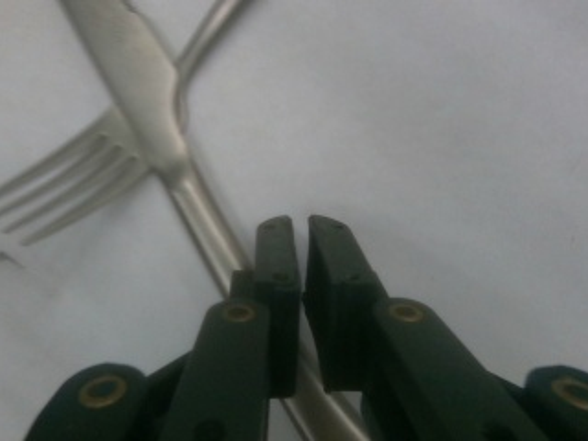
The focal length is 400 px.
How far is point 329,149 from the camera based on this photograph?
12.5cm

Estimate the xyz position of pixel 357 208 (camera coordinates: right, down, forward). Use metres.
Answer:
(0.019, -0.004, 0.123)

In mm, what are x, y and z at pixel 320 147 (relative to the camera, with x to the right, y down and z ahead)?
(8, -22, 125)

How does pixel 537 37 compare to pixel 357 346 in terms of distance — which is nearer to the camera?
pixel 357 346

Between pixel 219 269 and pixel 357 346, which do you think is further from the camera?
pixel 219 269

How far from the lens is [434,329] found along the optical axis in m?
0.07

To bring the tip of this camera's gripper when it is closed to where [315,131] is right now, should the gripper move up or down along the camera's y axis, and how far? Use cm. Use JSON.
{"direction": "up", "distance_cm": 3.4}

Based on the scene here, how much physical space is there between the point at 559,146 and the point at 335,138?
68 millimetres

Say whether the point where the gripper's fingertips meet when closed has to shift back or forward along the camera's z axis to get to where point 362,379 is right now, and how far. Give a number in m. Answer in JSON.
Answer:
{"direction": "back", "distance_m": 0.036}

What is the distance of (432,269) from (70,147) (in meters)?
0.12

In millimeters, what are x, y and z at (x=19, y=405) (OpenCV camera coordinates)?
(-82, 55, 112)

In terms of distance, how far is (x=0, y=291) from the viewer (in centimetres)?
11.6

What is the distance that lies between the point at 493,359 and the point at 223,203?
0.09 m

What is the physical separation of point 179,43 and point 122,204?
0.183ft

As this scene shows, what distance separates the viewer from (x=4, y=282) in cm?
11.6

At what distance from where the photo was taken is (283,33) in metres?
0.13

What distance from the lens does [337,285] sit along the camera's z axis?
2.89 inches

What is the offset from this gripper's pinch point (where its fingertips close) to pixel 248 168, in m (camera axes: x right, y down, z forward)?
(-0.014, -0.023, 0.010)

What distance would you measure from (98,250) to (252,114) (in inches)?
2.51

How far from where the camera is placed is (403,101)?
0.418 feet

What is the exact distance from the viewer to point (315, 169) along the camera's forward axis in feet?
0.41

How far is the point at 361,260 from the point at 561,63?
0.10 metres

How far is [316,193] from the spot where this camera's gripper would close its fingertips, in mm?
19

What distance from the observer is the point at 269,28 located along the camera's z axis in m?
0.13
